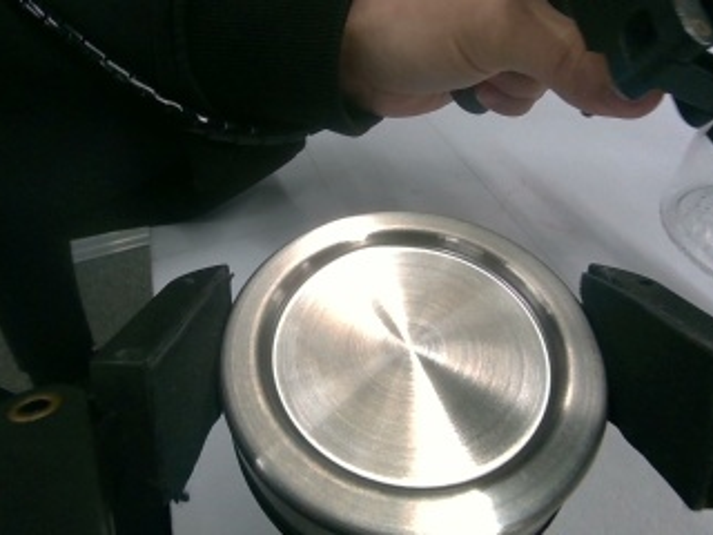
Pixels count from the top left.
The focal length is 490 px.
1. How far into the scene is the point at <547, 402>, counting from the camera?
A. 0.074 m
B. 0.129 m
A.
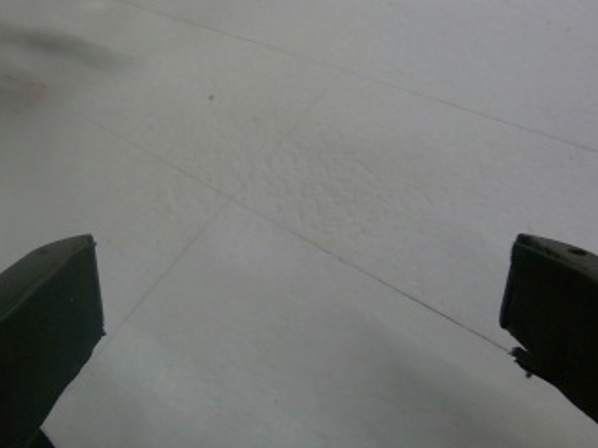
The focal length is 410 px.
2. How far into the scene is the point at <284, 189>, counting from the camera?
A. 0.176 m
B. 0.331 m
A.
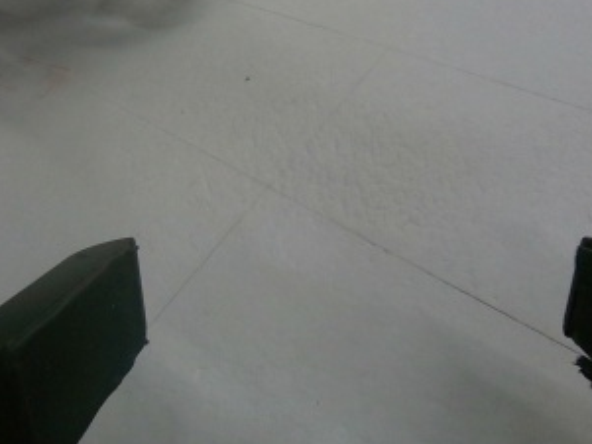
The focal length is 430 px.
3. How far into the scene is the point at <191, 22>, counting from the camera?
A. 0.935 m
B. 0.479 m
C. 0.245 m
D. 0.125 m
C.
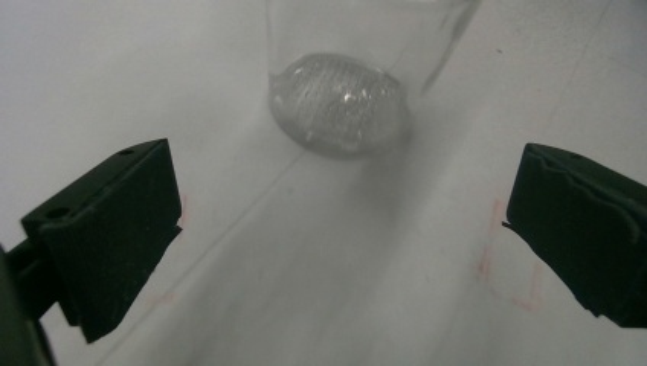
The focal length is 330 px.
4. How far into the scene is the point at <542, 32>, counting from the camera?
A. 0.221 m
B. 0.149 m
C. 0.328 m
A.
